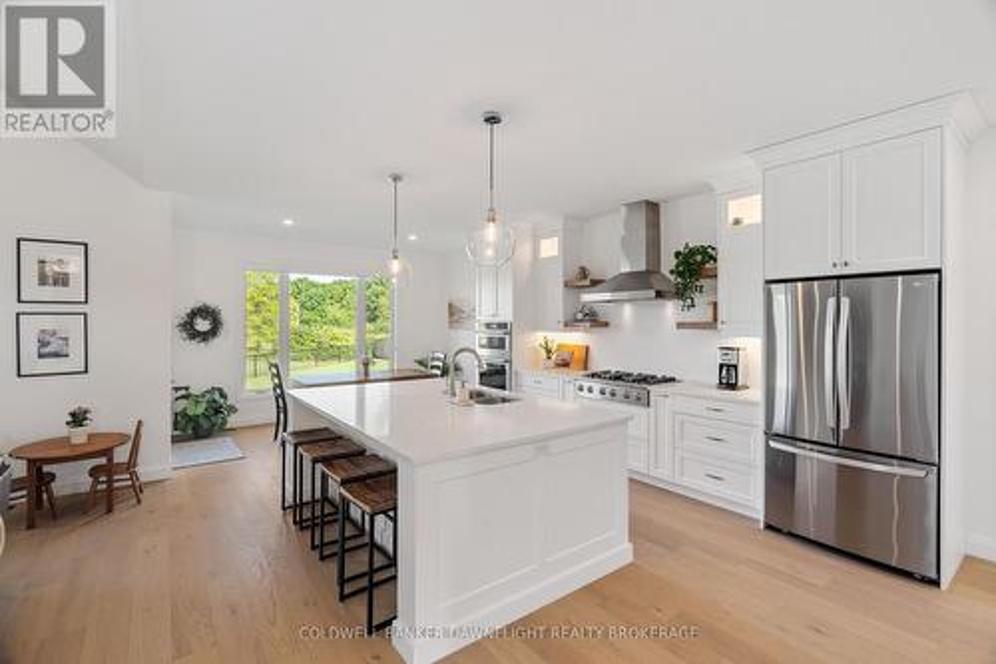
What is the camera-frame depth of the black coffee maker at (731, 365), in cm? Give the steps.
Edges: (730, 345), (730, 390)
Actual size parallel to the image plane ≈ 37.4 cm
Apparent size = 390 - 345 = 45 px
Focal length ≈ 470 px
Distance from the camera = focal length × actual size / apparent size = 470 × 37.4 / 45 = 390.6 cm
